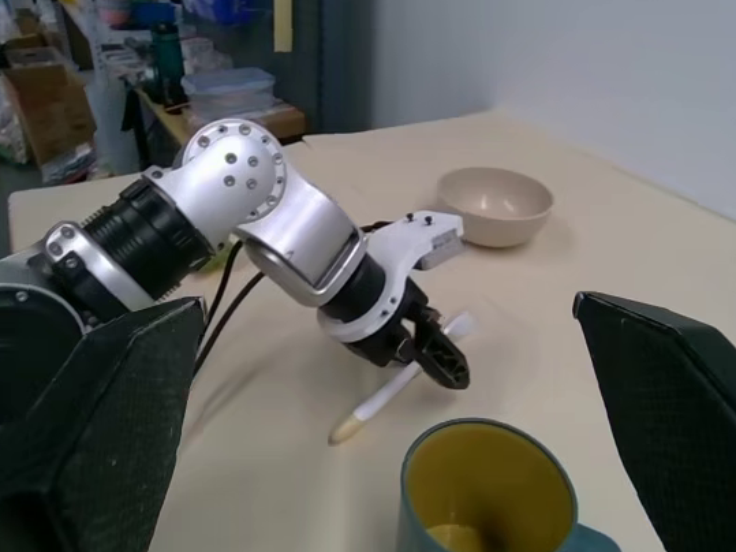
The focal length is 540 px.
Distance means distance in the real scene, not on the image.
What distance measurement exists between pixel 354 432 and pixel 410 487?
0.116 m

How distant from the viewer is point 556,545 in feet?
0.768

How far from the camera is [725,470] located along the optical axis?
63 millimetres

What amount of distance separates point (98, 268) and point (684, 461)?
9.92 inches

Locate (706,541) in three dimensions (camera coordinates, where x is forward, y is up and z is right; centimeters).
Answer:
(6.7, -3.3, 4.2)

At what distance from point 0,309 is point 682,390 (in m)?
0.247

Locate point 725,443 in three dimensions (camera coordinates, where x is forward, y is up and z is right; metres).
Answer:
(0.063, -0.020, 0.043)

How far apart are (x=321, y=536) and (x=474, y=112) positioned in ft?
2.773

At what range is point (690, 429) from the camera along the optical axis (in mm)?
69

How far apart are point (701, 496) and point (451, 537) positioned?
25.4cm

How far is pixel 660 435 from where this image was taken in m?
0.075

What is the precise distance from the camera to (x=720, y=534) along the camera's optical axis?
6.4 cm

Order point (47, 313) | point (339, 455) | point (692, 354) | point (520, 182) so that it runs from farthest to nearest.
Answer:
point (520, 182), point (339, 455), point (47, 313), point (692, 354)

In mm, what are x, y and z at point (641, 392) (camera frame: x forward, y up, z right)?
(80, -18, 41)

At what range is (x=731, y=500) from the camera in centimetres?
6.3

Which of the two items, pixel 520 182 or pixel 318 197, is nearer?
pixel 318 197

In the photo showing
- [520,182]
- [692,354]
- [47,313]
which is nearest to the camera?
[692,354]

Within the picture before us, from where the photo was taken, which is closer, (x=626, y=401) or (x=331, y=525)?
(x=626, y=401)

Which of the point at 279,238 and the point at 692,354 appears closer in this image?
the point at 692,354

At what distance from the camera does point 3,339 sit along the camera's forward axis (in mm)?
225

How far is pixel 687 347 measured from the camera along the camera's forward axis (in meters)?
0.072

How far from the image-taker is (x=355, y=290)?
32.0cm

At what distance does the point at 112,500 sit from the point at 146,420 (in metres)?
0.012
